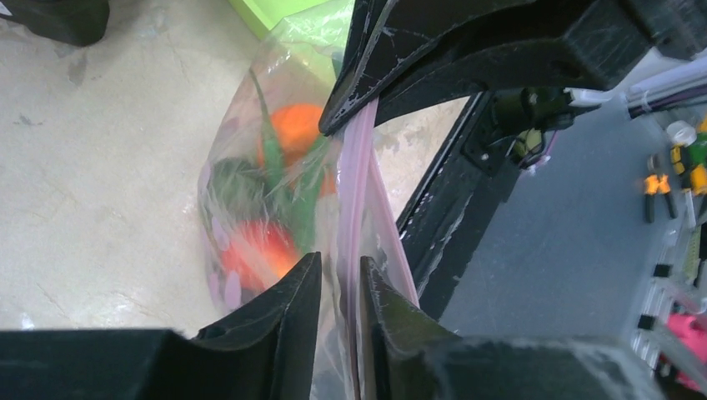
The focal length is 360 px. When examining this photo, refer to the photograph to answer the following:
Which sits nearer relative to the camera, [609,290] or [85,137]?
[85,137]

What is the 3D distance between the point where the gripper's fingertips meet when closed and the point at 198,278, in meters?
0.284

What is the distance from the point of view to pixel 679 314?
71.1 centimetres

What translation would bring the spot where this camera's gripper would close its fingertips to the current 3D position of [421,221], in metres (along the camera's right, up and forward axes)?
(0.094, -0.002, 0.345)

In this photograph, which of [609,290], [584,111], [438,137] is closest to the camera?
[584,111]

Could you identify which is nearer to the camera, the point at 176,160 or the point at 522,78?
the point at 522,78

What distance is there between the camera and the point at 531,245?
56.9 cm

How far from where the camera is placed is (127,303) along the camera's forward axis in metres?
0.348

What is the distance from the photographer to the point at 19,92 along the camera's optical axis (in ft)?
1.077

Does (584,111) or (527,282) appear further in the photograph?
(527,282)

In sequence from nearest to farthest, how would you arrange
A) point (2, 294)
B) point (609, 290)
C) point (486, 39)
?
point (486, 39)
point (2, 294)
point (609, 290)

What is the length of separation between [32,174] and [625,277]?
87.9 centimetres

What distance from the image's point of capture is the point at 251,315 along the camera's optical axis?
0.272 ft

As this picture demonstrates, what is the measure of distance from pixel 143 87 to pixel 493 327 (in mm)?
541

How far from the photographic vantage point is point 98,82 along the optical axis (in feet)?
1.161

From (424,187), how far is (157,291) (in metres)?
0.348

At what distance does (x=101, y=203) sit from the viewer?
1.135 feet

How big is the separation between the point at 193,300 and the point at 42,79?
254 mm

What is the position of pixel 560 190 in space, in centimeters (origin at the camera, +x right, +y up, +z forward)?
(34.6, 1.9, 61.0)

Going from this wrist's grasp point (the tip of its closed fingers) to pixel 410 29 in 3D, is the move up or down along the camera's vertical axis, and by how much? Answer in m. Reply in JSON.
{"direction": "up", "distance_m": 0.074}

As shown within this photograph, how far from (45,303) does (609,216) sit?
2.692 ft

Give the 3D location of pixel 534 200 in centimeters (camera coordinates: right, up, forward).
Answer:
(28.7, 0.2, 58.1)

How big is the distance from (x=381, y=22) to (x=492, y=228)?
48.1cm

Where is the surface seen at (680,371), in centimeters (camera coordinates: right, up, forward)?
(61.9, -32.5, 68.4)

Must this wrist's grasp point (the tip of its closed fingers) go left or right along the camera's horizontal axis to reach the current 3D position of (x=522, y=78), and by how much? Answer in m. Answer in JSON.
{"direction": "right", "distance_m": 0.055}

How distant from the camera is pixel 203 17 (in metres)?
0.401

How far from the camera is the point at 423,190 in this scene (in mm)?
503
